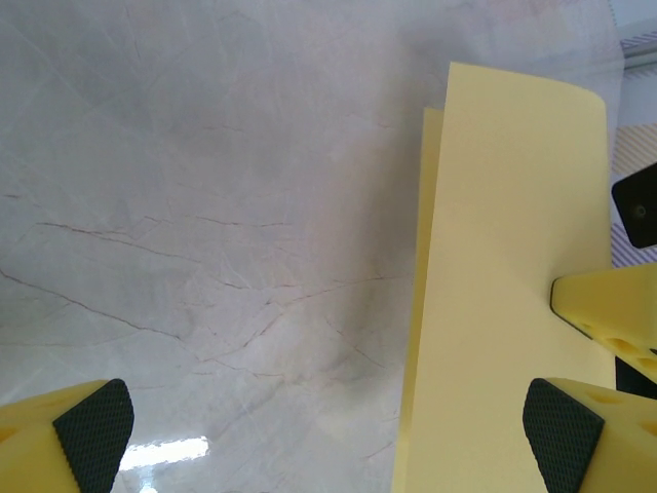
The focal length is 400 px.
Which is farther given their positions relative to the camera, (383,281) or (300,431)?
(383,281)

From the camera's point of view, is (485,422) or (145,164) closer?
(145,164)

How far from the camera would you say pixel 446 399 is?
0.523 ft

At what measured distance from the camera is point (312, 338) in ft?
0.601

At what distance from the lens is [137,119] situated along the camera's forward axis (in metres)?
0.122

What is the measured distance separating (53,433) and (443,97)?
0.255 meters

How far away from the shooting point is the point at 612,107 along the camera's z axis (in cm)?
62.1

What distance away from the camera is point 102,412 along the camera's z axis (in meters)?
0.082

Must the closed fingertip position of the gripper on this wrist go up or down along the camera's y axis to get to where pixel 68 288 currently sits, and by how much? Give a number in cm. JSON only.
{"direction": "up", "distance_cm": 2.4}

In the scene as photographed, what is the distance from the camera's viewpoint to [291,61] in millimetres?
164

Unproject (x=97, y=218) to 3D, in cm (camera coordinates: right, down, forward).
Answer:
(-6.6, -0.9, 11.7)

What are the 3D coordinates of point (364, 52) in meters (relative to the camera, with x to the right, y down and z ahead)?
(0.021, -0.095, 0.196)

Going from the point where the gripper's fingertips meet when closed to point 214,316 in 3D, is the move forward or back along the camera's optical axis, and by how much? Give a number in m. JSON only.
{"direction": "forward", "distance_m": 0.054}

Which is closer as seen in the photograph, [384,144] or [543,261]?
[543,261]

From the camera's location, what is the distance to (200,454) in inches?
5.75

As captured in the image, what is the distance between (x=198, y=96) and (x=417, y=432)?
0.485 ft

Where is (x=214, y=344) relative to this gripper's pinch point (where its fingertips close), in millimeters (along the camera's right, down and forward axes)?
(-40, 0, 54)

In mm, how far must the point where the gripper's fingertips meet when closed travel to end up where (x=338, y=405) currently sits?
115

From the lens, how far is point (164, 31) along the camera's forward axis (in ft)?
0.415

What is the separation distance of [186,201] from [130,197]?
1.8cm

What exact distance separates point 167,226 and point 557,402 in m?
0.117

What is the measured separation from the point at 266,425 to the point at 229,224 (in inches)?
3.37

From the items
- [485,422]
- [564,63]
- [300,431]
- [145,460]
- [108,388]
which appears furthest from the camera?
[564,63]

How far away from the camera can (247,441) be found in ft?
0.528

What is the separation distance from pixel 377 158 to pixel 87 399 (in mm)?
168

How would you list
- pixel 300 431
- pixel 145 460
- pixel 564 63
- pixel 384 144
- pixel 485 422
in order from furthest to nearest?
pixel 564 63, pixel 384 144, pixel 300 431, pixel 485 422, pixel 145 460

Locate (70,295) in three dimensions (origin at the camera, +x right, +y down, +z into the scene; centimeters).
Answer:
(-7.1, 1.3, 11.3)
